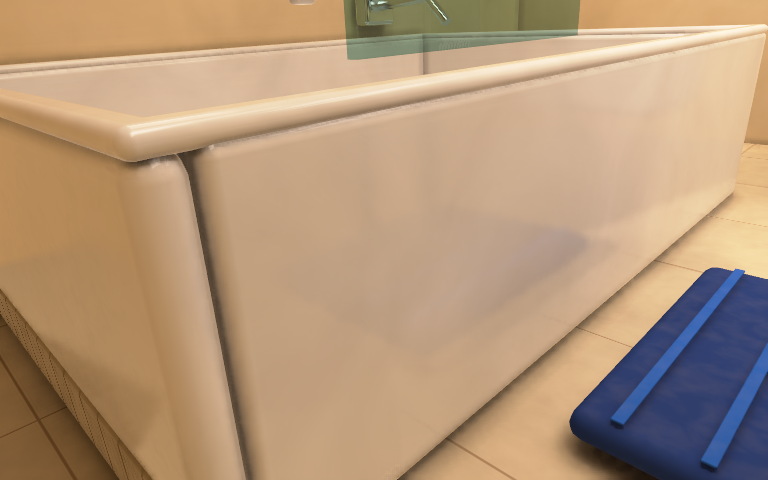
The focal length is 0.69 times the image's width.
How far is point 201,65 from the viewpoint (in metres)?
1.879

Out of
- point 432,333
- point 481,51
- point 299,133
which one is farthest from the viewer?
point 481,51

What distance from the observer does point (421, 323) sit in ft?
2.412

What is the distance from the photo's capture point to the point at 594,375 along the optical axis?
3.309 feet

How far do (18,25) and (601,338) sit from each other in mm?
1759

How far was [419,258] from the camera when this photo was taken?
69.7 cm

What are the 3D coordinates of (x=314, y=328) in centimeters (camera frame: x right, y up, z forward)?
(-7.7, -9.8, 59.2)

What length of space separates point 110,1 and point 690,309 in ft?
5.987

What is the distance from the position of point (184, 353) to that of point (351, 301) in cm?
20.1

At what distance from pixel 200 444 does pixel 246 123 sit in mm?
314

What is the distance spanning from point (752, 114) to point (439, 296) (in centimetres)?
258.3

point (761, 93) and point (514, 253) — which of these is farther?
point (761, 93)

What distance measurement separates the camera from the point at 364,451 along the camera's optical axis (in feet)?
2.333

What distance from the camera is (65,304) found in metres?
0.728

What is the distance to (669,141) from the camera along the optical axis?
1292mm

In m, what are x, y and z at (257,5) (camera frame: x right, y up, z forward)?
(-0.481, 0.892, 2.039)

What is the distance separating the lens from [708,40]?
132.3 cm

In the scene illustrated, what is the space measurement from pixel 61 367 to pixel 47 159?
498mm

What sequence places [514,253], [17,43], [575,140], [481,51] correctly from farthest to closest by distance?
[481,51] > [17,43] > [575,140] > [514,253]

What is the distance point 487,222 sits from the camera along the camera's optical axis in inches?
31.28

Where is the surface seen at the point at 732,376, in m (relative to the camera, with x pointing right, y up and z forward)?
(0.566, -0.222, 0.871)

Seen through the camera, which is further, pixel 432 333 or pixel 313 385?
pixel 432 333
